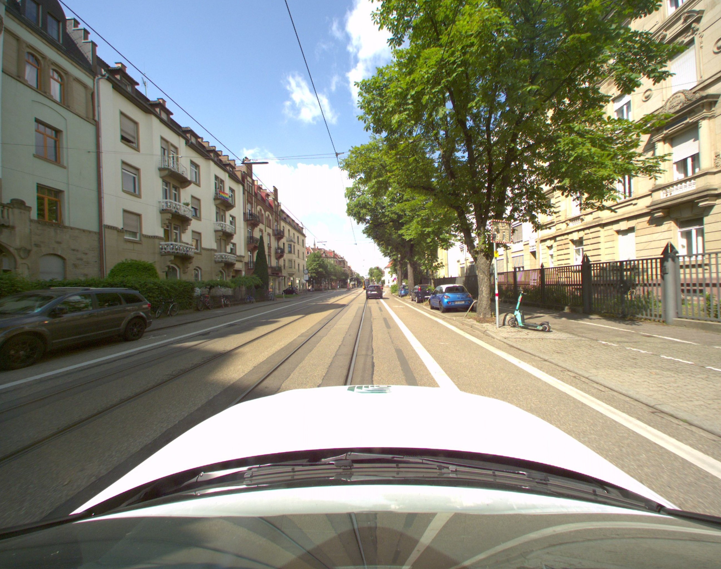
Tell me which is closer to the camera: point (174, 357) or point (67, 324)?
point (174, 357)

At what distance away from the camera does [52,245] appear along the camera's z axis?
15277 mm

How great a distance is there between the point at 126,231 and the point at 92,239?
11.4ft

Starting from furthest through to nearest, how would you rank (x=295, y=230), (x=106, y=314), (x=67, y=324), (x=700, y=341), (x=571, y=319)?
1. (x=295, y=230)
2. (x=571, y=319)
3. (x=106, y=314)
4. (x=67, y=324)
5. (x=700, y=341)

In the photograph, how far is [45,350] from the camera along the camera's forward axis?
6.46 metres

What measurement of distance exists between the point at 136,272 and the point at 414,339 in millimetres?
15828

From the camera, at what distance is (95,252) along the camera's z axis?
1758 centimetres

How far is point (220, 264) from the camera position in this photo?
99.6ft

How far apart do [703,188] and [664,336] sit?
385 inches

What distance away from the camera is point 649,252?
13.6 m

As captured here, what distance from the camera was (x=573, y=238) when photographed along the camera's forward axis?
1856cm

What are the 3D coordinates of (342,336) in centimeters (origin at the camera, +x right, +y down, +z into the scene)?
(-52, 153, 812)

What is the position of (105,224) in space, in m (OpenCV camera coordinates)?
(-16.77, -3.91, 18.11)

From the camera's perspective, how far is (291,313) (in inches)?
608

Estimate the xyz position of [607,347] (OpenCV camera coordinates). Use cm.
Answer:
(543, 136, 584)

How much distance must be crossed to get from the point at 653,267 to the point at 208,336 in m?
20.5

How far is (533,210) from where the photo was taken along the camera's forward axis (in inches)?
420

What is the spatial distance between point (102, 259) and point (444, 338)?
72.0 feet

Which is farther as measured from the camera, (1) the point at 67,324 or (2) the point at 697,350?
(1) the point at 67,324

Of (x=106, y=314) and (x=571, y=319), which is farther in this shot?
(x=571, y=319)

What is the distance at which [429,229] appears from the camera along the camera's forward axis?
1757 centimetres

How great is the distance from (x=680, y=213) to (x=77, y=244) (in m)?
32.1

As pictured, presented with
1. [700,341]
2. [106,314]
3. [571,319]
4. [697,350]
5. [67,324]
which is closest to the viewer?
[697,350]
